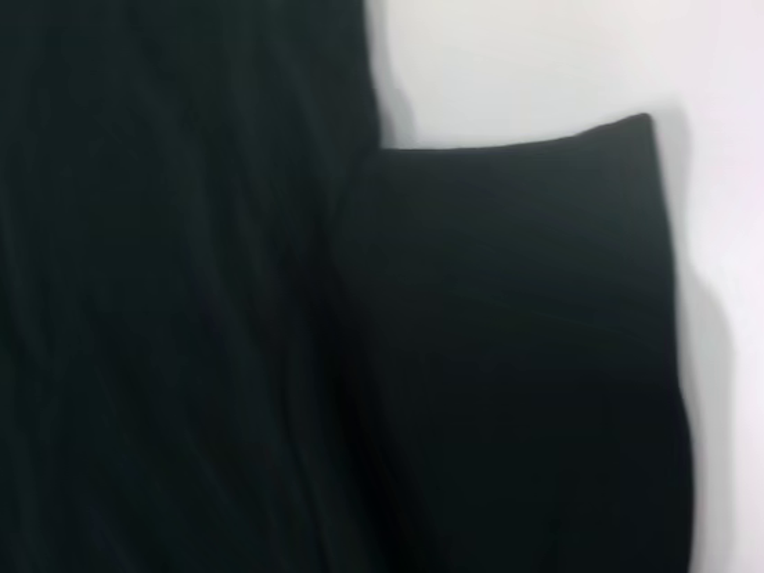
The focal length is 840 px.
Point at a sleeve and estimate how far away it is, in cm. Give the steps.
Position in the image: (521, 388)
Opposite edges: (383, 426), (680, 385)
Size in the image = √((680 − 383)² + (426 − 385)²) = 300 px
Actual size ≈ 8.0 cm
Distance from the camera = focal length × actual size ÷ size in the image = 840 × 8.0 ÷ 300 = 22.4 cm
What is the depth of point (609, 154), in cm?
21.6
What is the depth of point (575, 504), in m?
0.20
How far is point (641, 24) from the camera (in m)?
0.22
